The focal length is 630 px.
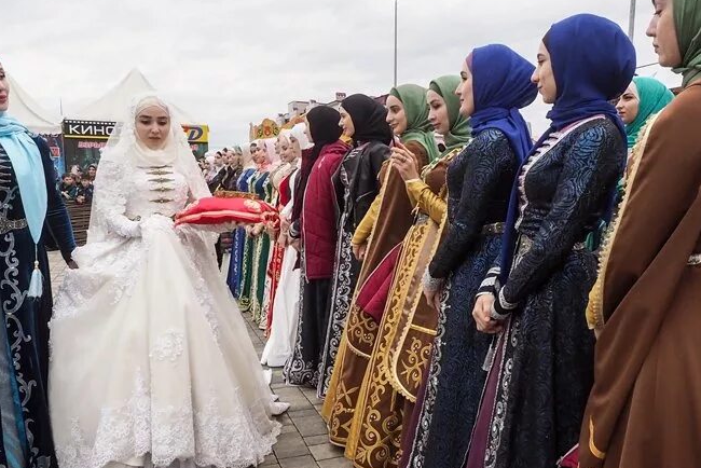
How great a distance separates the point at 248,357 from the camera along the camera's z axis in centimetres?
321

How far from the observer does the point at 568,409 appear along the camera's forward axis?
6.04 ft

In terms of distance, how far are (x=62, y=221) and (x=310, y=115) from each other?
1.98 m

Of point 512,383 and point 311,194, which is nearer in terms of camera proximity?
point 512,383

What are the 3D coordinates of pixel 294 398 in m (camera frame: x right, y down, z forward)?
(-0.39, 1.15, 4.31)

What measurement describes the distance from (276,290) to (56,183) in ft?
8.05

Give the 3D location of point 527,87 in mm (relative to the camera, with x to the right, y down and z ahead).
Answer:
(672, -550, 2402)

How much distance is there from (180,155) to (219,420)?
1359 millimetres

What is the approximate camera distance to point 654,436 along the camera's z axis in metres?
1.44

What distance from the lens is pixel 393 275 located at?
3.08 m

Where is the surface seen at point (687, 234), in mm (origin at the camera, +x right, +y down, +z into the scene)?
(770, 2, 1422)

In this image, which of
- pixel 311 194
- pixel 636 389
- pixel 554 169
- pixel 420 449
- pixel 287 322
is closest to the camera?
pixel 636 389

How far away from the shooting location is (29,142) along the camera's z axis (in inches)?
115

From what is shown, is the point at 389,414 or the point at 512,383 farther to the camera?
the point at 389,414

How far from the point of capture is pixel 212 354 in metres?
2.91

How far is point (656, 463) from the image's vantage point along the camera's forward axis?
1.44m

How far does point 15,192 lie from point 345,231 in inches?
76.8

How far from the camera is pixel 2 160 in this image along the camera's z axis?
9.05 feet

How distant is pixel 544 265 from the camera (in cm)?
181

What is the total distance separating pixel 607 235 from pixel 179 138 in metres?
2.32

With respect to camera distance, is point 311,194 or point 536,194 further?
point 311,194

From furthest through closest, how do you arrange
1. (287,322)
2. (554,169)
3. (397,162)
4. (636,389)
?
(287,322) > (397,162) > (554,169) > (636,389)

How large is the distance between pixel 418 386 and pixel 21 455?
1.84 meters
